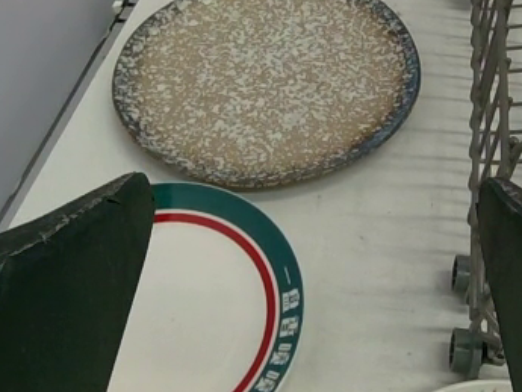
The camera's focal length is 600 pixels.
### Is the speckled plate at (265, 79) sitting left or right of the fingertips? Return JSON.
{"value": "left"}

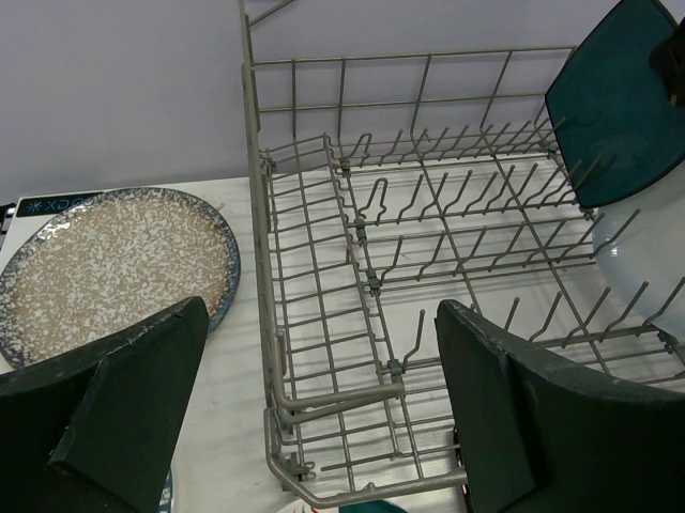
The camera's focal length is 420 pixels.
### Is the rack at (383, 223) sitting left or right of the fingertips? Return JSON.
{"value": "right"}

